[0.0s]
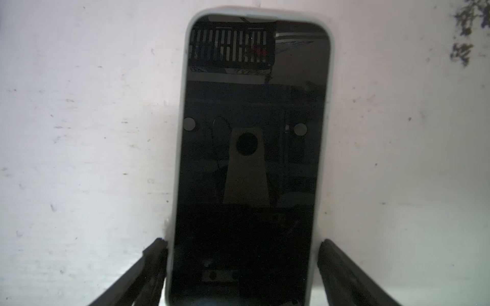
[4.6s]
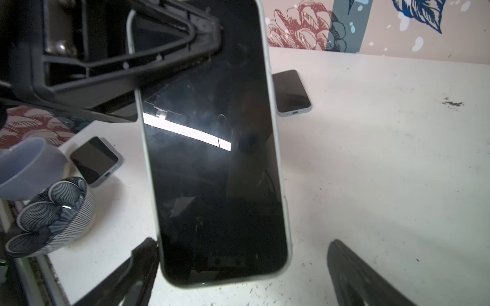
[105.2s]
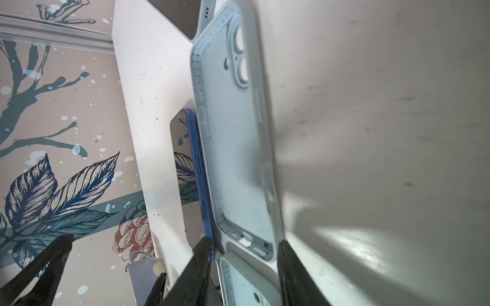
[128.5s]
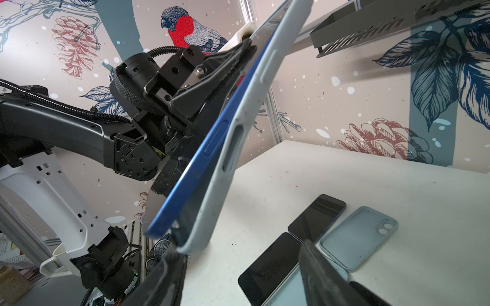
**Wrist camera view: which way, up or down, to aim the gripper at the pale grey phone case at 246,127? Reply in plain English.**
In image space, the end effector points at the pale grey phone case at 246,127 after moving up.

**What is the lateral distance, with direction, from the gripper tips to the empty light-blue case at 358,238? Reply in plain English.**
Relative to the jaws, the side-to-side position of the empty light-blue case at 358,238 is 0.232 m to the right.

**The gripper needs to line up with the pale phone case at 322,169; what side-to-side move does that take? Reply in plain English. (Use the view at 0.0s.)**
To line the gripper up with the pale phone case at 322,169, it needs to move 0.045 m to the right.

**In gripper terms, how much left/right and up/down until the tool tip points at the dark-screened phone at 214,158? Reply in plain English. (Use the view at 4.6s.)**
Pointing the fingers straight at the dark-screened phone at 214,158 calls for a shift of 0.015 m to the left and 0.041 m up.

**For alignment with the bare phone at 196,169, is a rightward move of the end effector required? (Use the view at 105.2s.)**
no

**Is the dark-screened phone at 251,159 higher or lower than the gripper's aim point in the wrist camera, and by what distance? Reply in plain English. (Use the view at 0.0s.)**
In the gripper's frame, the dark-screened phone at 251,159 sits relative to its pointing line, up or down, at 0.043 m up.

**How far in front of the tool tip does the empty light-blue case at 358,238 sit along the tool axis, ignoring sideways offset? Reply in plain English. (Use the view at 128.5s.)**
Looking down the gripper's axis, the fingertips are behind the empty light-blue case at 358,238 by 0.170 m.

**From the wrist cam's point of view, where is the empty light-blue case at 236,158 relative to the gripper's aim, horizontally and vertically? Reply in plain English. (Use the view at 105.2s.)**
Lining the jaws up with the empty light-blue case at 236,158 requires a translation of 0.004 m to the left and 0.022 m up.

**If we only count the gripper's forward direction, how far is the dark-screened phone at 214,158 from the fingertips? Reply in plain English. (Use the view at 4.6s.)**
The dark-screened phone at 214,158 lies ahead of the gripper tips, along the gripper axis, by 0.021 m.

